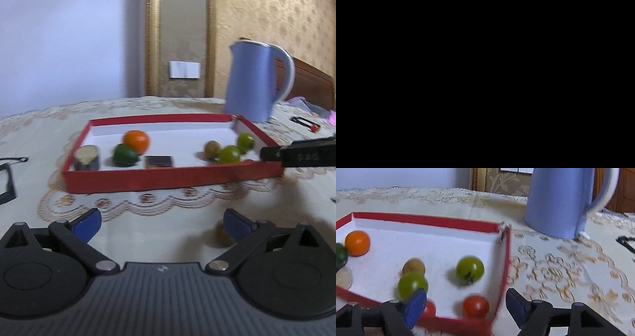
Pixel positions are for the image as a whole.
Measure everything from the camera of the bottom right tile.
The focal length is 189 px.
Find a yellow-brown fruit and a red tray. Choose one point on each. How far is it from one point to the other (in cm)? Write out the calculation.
Yellow-brown fruit: pixel (414, 267), depth ≈ 21.3 cm
Red tray: pixel (428, 220), depth ≈ 31.5 cm
Offset in the image plane ≈ 6.9 cm
Depth offset = 31.5 − 21.3 = 10.2 cm
Distance = √(offset in the image plane² + depth offset²) = √(6.9² + 10.2²) = 12.3 cm
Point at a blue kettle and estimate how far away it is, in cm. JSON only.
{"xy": [567, 185], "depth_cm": 30.2}
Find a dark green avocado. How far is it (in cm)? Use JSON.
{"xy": [338, 252], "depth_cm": 22.8}
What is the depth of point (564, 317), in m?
0.080
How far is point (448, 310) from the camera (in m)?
0.189
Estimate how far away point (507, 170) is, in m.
0.804
